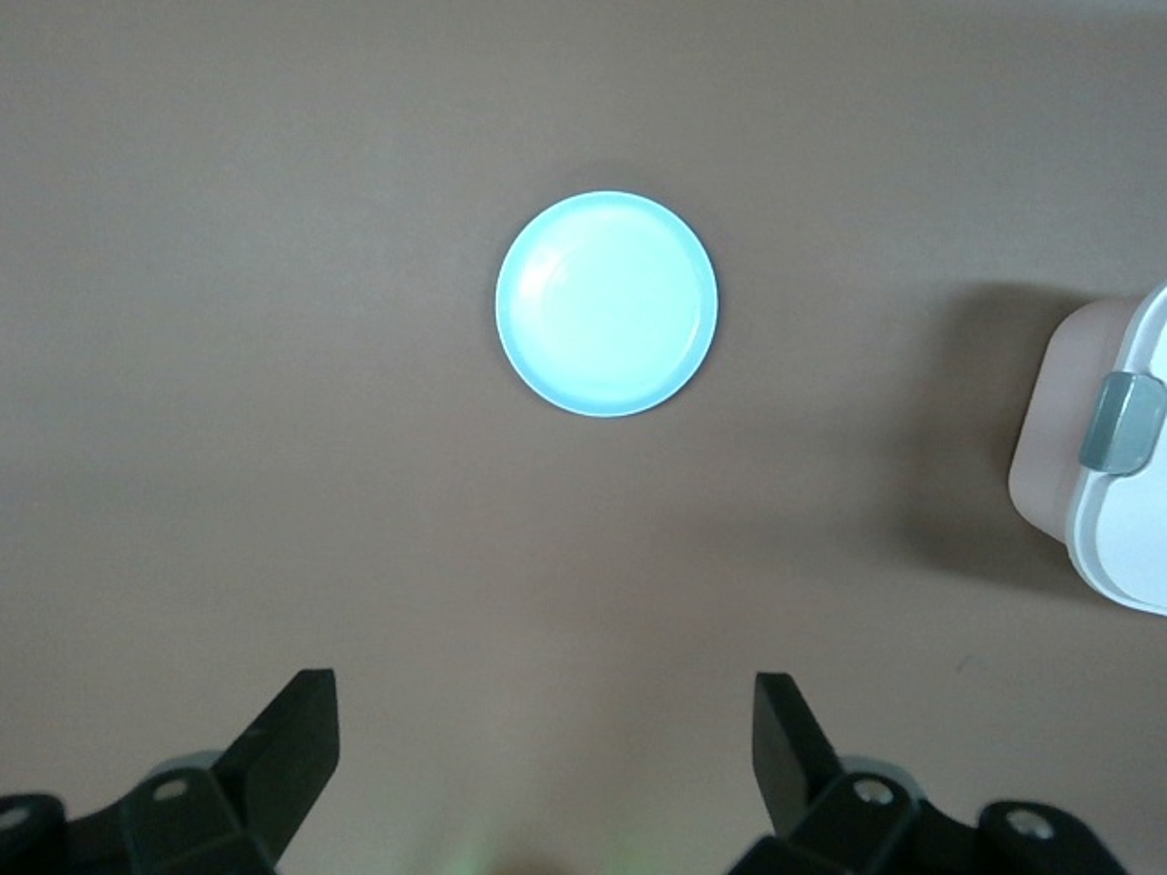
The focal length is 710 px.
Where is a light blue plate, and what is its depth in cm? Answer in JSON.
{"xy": [606, 308], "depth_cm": 59.9}
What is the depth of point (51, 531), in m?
0.674
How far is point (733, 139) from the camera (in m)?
0.578
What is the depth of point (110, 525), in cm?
67.0
